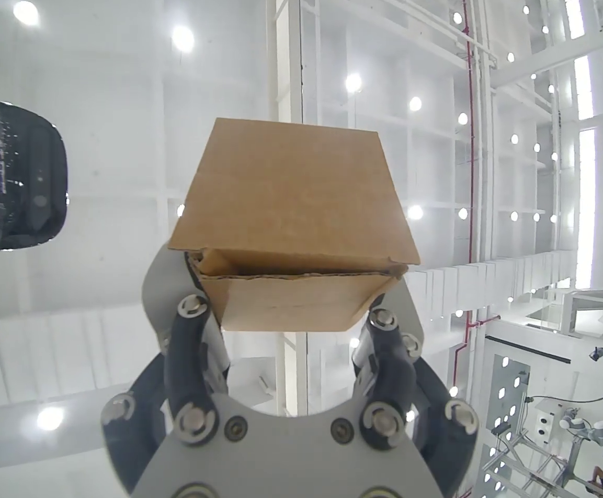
**Question:** What's the camera depth reading for the point at (68, 367)?
**Answer:** Somewhere near 3.17 m.

**Question:** What's the camera depth reading for the point at (559, 267)?
**Answer:** Somewhere near 7.23 m.

**Question:** What's the camera depth reading for the point at (102, 99)?
**Answer:** Somewhere near 3.38 m.

**Question:** What's the camera depth reading for the point at (122, 150)?
**Answer:** Somewhere near 3.54 m.

**Question:** What's the camera depth reading for the point at (513, 443)?
**Answer:** Somewhere near 6.50 m.

**Question:** What's the camera depth reading for the point at (86, 161)?
**Answer:** Somewhere near 3.36 m.

**Question:** does the camera sit more than 12 m from the point at (516, 117)
(yes/no)
**Answer:** no

